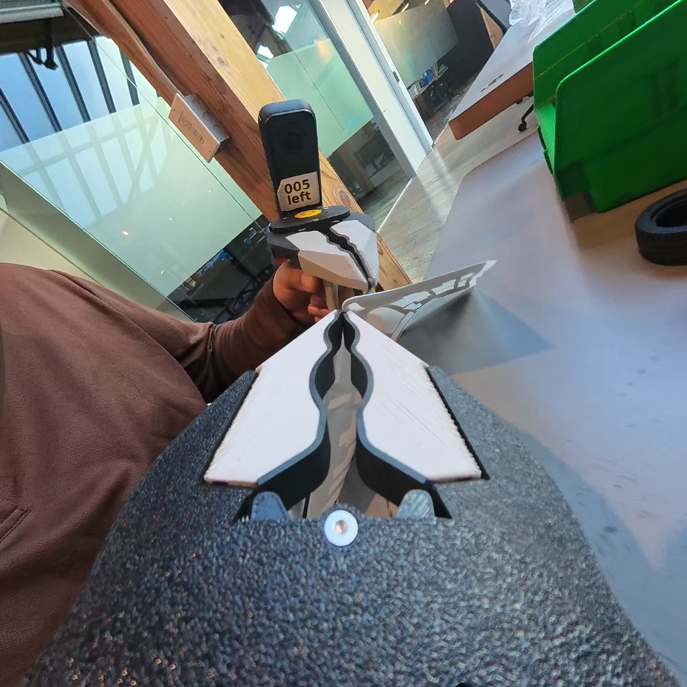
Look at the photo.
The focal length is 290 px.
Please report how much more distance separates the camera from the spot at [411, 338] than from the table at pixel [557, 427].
5 in
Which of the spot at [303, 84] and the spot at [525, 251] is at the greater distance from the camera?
the spot at [303, 84]
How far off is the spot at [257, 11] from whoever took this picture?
109 in
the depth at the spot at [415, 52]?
187 in
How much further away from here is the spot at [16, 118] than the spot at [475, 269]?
73 in
